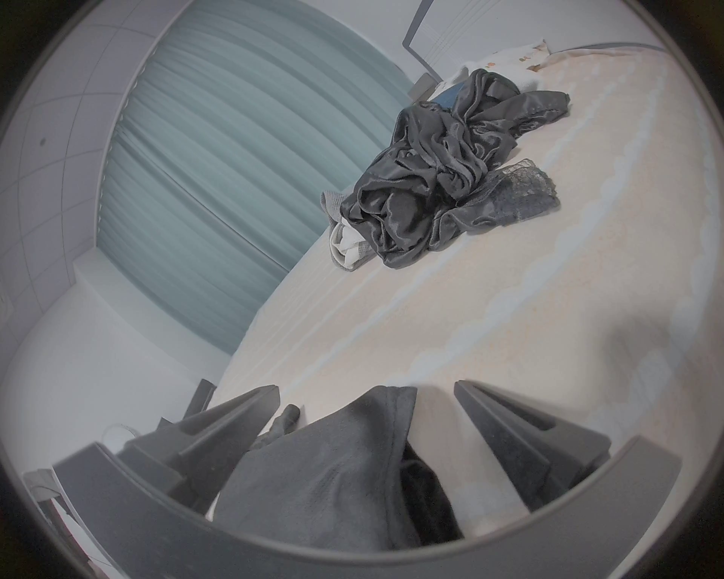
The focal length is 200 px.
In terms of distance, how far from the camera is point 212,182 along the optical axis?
1.147 metres

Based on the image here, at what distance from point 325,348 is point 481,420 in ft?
0.596

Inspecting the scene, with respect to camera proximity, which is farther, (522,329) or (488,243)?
(488,243)

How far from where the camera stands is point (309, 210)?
4.414 ft

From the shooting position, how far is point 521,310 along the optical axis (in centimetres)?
8.1

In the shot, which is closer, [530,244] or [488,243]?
[530,244]

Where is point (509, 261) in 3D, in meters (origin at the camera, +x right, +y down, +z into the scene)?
(0.091, -0.017, 0.102)

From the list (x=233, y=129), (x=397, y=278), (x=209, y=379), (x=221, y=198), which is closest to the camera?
(x=397, y=278)

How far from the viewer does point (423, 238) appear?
0.540 feet

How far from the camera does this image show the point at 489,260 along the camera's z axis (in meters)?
0.116

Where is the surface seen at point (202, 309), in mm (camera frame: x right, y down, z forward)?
(-1740, 217, 1779)

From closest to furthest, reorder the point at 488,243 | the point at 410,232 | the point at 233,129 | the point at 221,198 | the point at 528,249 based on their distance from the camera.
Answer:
the point at 528,249
the point at 488,243
the point at 410,232
the point at 233,129
the point at 221,198

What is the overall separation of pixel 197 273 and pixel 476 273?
2.202 metres

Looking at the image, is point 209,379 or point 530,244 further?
point 209,379

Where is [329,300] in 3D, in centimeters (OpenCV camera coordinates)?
(-5.0, 1.7, 30.9)

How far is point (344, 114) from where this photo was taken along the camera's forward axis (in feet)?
3.281

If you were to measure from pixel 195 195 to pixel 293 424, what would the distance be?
6.063ft

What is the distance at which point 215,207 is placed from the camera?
125.3cm

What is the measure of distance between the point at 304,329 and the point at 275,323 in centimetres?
30.3

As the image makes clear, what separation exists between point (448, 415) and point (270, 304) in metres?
1.062

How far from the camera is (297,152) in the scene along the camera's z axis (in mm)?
1117

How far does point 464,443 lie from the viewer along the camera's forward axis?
0.217 ft

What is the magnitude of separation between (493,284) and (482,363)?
48 mm
